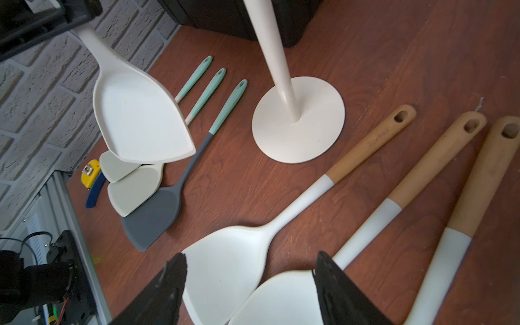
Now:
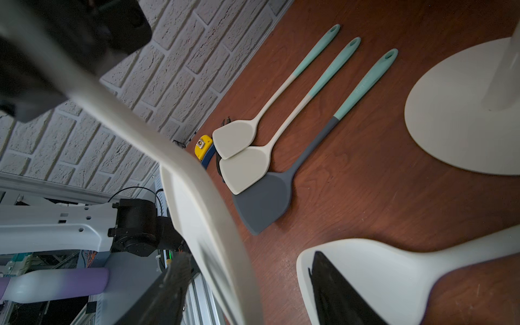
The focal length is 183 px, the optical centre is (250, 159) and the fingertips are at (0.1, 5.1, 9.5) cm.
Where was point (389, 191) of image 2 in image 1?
[246, 186]
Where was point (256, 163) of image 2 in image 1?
[147, 181]
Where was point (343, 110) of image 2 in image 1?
[215, 127]
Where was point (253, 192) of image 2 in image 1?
[142, 211]
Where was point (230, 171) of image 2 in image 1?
[119, 194]
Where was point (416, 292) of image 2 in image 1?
[258, 256]
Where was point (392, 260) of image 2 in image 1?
[246, 237]
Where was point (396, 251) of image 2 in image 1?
[249, 229]
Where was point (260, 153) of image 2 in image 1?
[152, 171]
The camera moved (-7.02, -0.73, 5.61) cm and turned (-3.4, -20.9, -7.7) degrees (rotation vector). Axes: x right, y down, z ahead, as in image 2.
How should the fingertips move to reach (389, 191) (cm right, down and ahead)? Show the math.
Match in image 1: (246, 186)
Lens distortion: small
Without the rotation = (246, 186) rotated by (3.4, 20.9, 7.7) degrees = (312, 180)
Disparity in x = 312 - 389 = -77 px
Pixels from centre = 312 - 250 = 62 px
Depth = (focal length * move right - pixels from centre * move ahead) / disparity = (183 * (-7.02) - 62 * 5.61) / (-77) = (-1284.66 - 347.82) / (-77) = -1632.48 / (-77) = 21.2 cm
Right of the camera ~ 16.1 cm
Down from the camera ~ 3.5 cm
From the fingertips = (right, down, depth) - fingertips = (16.1, 3.5, 21.2) - (0.1, 5.1, 9.5) = (16.0, -1.6, 11.7) cm
Is that point where the fingertips would close? no
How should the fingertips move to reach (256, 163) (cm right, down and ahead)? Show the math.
Match in image 1: (147, 181)
Lens distortion: small
Without the rotation = (147, 181) rotated by (3.4, 20.9, 7.7) degrees = (222, 160)
Disparity in x = 222 - 256 = -34 px
Pixels from centre = 222 - 250 = -28 px
Depth = (focal length * move right - pixels from centre * move ahead) / disparity = (183 * (-7.02) - (-28) * 5.61) / (-34) = (-1284.66 - (-157.08)) / (-34) = -1127.58 / (-34) = 33.2 cm
Right of the camera ~ 0.9 cm
Down from the camera ~ 0.6 cm
From the fingertips = (right, down, depth) - fingertips = (0.9, 0.6, 33.2) - (0.1, 5.1, 9.5) = (0.8, -4.5, 23.7) cm
Is that point where the fingertips would close? no
